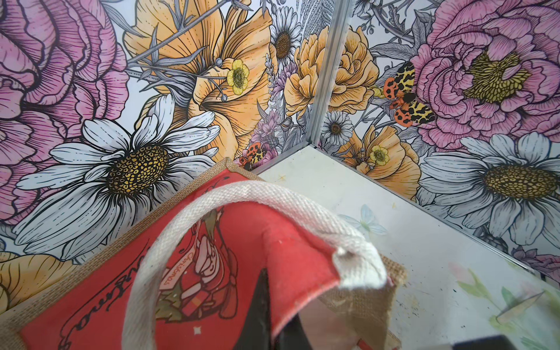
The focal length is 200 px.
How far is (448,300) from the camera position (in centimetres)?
36.5

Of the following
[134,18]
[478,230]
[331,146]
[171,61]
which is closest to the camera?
[134,18]

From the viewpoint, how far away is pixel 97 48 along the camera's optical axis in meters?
0.25

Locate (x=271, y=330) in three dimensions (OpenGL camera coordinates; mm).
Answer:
(-1, -47, -61)

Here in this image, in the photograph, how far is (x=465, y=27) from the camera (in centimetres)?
41.6

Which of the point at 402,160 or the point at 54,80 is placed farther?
the point at 402,160

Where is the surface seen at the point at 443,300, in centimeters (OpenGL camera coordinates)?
(31.4, -22.8, -36.4)

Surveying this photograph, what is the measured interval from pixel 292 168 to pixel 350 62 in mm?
347

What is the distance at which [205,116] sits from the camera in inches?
15.77

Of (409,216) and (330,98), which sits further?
(330,98)

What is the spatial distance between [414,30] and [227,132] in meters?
0.50

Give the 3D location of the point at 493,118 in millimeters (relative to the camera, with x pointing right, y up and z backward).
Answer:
(489, 106, -437)

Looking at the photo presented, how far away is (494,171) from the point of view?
468 millimetres

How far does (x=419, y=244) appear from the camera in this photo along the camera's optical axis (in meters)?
0.45

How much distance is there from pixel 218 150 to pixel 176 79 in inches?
6.77

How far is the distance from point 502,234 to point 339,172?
423 mm

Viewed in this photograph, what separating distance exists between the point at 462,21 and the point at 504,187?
1.210ft

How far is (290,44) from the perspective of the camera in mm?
483

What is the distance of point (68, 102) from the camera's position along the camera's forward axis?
248 millimetres

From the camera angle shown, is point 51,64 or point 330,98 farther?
point 330,98

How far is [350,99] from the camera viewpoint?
0.64 metres

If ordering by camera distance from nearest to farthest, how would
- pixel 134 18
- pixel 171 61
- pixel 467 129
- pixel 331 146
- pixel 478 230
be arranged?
pixel 134 18
pixel 171 61
pixel 467 129
pixel 478 230
pixel 331 146

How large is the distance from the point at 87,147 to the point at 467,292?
69.7 cm
